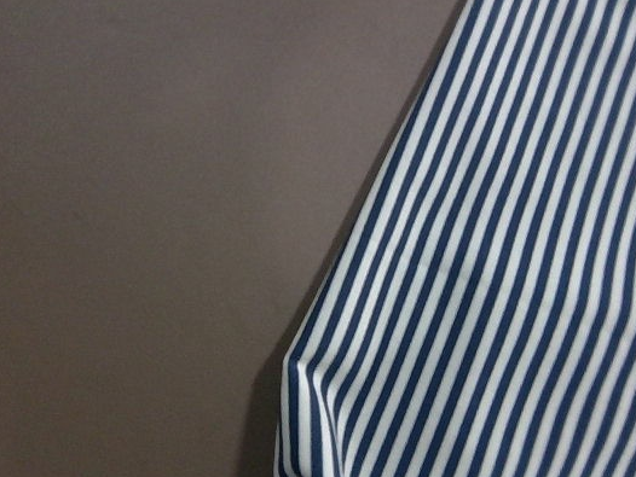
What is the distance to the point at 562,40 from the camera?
19.5cm

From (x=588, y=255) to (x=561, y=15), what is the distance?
83 millimetres

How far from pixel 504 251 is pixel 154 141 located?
0.12 m

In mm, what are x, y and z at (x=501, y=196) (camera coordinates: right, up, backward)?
(59, 14, -185)

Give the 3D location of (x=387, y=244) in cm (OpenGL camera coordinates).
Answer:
(2.2, -0.2, -18.0)

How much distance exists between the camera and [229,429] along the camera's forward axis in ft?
0.56

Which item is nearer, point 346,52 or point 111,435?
point 111,435

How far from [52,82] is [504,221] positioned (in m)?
0.16

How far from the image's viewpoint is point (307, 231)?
18.1 centimetres

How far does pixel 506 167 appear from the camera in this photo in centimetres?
18.7

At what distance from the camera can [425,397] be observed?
0.569 feet

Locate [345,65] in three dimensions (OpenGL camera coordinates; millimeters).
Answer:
(9, 58, -191)

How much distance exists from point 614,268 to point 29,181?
0.19m

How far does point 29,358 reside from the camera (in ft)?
0.56

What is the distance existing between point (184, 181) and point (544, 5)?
0.14 metres

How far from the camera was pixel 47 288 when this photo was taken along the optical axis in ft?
0.57

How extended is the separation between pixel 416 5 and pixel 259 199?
3.40 inches

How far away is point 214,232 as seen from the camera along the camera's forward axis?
0.18 metres

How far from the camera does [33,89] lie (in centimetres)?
18.5

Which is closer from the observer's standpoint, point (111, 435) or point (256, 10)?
point (111, 435)
